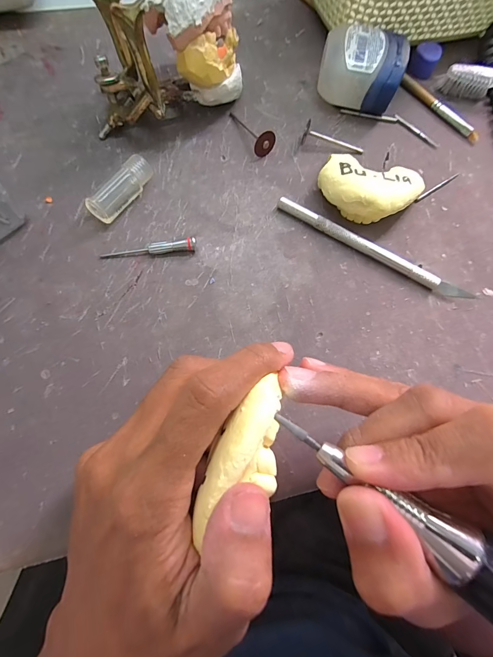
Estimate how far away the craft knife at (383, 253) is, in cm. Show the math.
Opposite edges: (278, 201), (468, 299)
Actual span parallel to the image plane ≈ 14.0 cm
Span in pixels = √((468 − 278)² + (299 − 201)²) = 214 px
Focal length ≈ 330 px
Distance = focal length × actual span ÷ span in pixels = 330 × 14.0 ÷ 214 = 21.6 cm
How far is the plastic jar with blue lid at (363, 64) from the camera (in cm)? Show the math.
Opposite edges: (372, 26), (353, 110)
Actual span parallel to the image plane ≈ 6.4 cm
Span in pixels = √((372 − 353)² + (110 − 26)²) = 86 px
Distance = focal length × actual span ÷ span in pixels = 330 × 6.4 ÷ 86 = 24.6 cm
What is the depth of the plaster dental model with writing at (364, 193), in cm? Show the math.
Opposite edges: (319, 171), (420, 195)
Actual span parallel to the image plane ≈ 6.9 cm
Span in pixels = √((420 − 319)² + (195 − 171)²) = 104 px
Distance = focal length × actual span ÷ span in pixels = 330 × 6.9 ÷ 104 = 21.9 cm
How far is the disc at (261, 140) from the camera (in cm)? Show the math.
Opposite edges: (232, 112), (262, 158)
Actual span parallel to the image plane ≈ 4.0 cm
Span in pixels = √((262 − 232)² + (158 − 112)²) = 55 px
Distance = focal length × actual span ÷ span in pixels = 330 × 4.0 ÷ 55 = 24.0 cm
